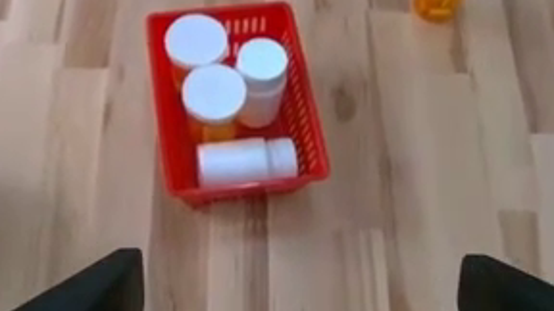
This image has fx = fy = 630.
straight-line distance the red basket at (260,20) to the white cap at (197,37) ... 2.4 inches
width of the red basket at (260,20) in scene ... 4.5 inches
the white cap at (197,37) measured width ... 1.8 inches
